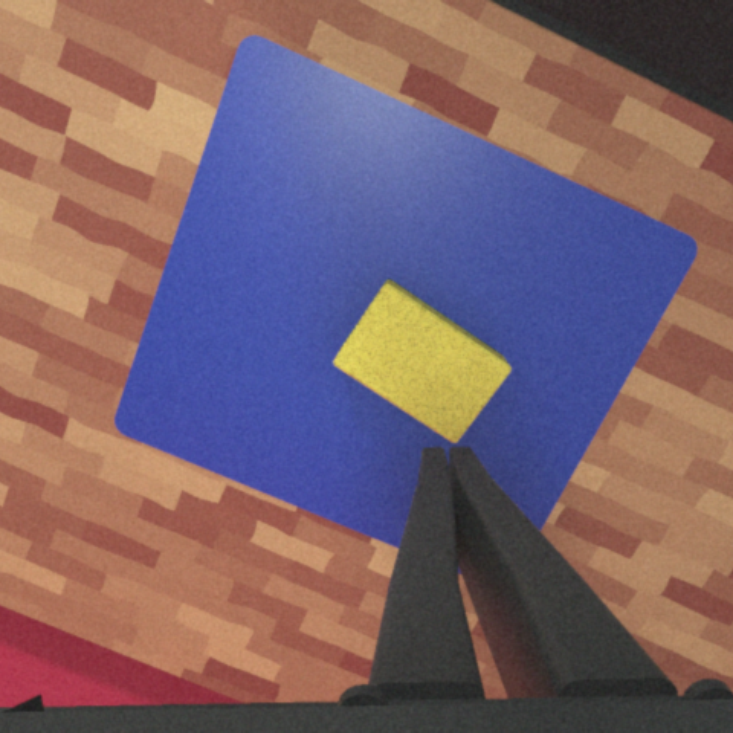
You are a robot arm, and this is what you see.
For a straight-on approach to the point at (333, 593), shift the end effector 5.7 cm left and 27.5 cm down.
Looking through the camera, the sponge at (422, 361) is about 43.5 cm away.
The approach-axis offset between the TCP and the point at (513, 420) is 33.2 cm.
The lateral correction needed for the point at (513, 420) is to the right.
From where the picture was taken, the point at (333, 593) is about 53.4 cm away.
